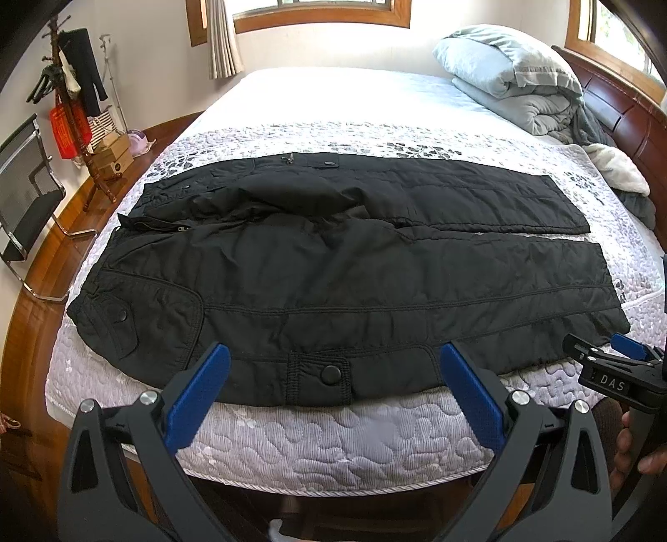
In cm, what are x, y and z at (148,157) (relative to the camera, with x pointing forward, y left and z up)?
(156.4, 157.5, 98.1)

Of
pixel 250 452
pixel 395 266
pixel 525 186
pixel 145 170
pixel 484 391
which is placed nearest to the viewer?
pixel 484 391

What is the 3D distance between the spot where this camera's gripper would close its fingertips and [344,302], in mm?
122

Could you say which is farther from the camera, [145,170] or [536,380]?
[145,170]

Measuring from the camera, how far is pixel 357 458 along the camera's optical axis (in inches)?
7.14

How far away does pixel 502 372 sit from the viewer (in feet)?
0.704

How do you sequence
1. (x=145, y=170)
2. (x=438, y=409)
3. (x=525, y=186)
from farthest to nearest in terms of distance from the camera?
1. (x=145, y=170)
2. (x=525, y=186)
3. (x=438, y=409)

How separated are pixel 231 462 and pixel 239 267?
204mm

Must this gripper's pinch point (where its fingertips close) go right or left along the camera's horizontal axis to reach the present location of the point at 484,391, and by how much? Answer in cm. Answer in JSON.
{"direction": "right", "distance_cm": 5.2}

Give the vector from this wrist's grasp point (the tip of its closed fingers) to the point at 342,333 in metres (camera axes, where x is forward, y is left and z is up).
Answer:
(0.105, -0.007, -0.021)

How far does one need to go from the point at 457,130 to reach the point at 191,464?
0.917m

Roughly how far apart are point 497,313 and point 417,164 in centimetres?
30.5

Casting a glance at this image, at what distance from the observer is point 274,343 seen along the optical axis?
0.748 feet

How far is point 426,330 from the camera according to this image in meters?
0.241

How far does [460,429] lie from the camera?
19.1 centimetres

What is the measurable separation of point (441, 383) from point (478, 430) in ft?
0.528

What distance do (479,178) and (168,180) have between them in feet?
1.970

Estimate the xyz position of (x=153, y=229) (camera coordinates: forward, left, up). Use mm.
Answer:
(305, 268, 65)

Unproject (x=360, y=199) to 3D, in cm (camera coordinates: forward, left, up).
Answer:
(31.7, -3.3, 9.5)

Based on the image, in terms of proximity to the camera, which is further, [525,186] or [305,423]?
[525,186]

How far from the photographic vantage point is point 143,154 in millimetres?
1607

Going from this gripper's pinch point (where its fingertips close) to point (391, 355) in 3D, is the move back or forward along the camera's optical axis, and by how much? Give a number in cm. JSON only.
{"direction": "forward", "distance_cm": 9.6}

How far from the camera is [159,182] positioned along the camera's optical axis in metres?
0.410

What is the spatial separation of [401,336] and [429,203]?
21.5 centimetres

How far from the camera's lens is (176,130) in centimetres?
173.7

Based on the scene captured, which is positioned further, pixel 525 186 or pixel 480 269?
pixel 525 186

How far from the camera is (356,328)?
9.40 inches
